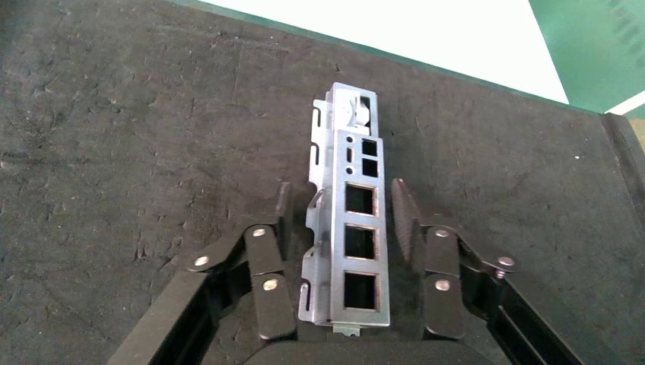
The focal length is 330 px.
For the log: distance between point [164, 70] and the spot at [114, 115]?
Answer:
36 millimeters
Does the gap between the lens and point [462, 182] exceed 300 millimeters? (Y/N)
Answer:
N
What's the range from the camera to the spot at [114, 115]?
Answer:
157 millimeters
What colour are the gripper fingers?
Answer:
Black
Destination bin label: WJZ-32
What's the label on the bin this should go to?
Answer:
WJZ-32
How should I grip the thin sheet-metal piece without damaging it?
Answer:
Close gently on its long sides with light force so the thin metal doesn't bend.
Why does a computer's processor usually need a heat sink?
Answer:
It draws heat away from the processor so it doesn't overheat.
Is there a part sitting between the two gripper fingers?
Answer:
Yes, a part is sitting between the two fingers.
